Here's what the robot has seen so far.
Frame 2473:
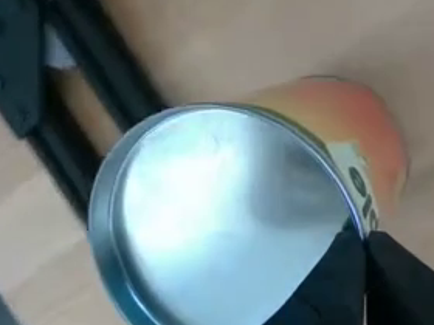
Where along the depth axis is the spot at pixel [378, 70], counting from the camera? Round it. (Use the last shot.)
21 centimeters
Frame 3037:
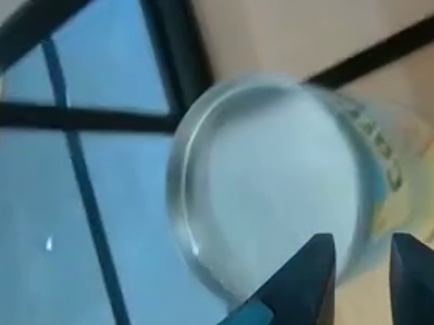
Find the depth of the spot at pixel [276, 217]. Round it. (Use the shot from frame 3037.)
14 centimeters
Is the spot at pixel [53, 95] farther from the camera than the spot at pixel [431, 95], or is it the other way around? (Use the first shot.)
The spot at pixel [53, 95]
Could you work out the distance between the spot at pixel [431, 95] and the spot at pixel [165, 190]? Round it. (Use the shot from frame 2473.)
12 centimeters
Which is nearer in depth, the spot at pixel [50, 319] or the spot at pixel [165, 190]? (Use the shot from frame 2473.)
The spot at pixel [165, 190]
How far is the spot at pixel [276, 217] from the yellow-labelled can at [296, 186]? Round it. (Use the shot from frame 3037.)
1 centimeter
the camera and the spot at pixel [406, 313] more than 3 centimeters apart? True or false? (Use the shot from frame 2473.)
True
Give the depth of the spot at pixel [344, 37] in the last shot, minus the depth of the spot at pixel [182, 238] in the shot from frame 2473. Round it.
9 centimeters
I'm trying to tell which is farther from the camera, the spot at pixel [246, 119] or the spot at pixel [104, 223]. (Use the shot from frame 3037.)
The spot at pixel [104, 223]
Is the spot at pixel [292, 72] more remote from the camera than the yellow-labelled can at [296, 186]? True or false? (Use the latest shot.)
True
